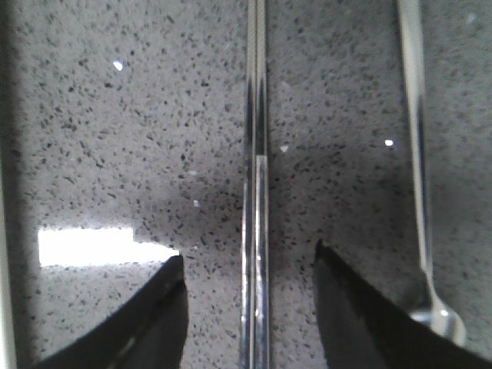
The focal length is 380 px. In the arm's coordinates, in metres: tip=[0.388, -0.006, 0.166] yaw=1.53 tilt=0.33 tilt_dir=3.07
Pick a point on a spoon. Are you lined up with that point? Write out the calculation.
Spoon: pixel (433, 313)
Where the gripper would land: (251, 244)
Error right in the picture ≈ 0.080 m
Error up in the picture ≈ -0.034 m
Picture right, in the arm's axes = (cos(yaw), sin(yaw)) = (cos(1.53), sin(1.53)) = (0.041, 0.999)
Picture up, in the arm's axes = (-sin(yaw), cos(yaw)) = (-0.999, 0.041)
Move = error right × picture right + error up × picture up = 0.080 × (0.041, 0.999) + (-0.034) × (-0.999, 0.041) = (0.037, 0.079) m
New position = tip + move = (0.388, -0.006) + (0.037, 0.079) = (0.425, 0.073) m
Distance to move = √(0.037² + 0.079²) = 0.087 m
Lined up (within 0.02 m)? 0.087 ≥ 0.02, so no
